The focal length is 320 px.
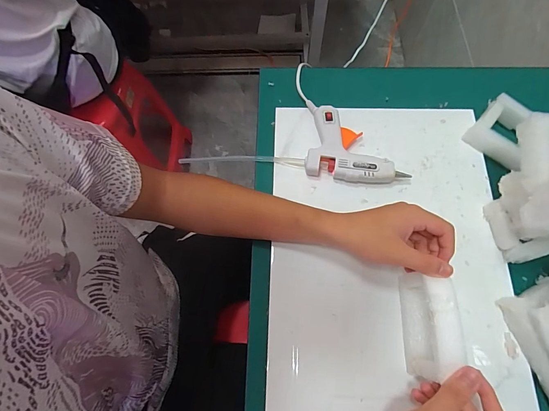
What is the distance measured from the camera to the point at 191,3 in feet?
4.281

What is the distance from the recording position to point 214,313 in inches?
26.00

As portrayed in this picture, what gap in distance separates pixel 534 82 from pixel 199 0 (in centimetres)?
124.3

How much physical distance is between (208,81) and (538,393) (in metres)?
1.391

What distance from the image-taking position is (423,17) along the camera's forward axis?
1257 mm

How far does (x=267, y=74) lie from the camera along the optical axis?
0.516 metres

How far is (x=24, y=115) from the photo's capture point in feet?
0.848

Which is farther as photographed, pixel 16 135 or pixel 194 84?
pixel 194 84

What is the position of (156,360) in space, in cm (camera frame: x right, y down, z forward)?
(-15.0, 19.7, 40.4)

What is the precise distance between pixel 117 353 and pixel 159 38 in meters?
1.297

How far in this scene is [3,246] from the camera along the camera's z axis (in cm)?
21.5

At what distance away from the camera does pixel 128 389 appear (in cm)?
37.9

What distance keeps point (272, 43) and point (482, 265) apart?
1.130 m

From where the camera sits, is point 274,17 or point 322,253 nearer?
point 322,253

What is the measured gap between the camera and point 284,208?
1.236 ft

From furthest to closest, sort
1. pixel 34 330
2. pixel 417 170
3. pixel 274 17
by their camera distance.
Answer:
pixel 274 17
pixel 417 170
pixel 34 330

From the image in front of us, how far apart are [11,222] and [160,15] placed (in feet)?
4.722

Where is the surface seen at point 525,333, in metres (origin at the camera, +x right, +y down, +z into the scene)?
(0.280, 0.143, 0.356)

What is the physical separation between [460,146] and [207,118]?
1038mm

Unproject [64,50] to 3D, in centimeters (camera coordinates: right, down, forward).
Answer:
(-42.1, -31.1, 63.7)

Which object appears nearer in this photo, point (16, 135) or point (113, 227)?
point (16, 135)

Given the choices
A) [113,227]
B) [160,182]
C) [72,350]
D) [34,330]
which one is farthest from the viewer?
[160,182]

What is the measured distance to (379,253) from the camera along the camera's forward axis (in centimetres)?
33.8
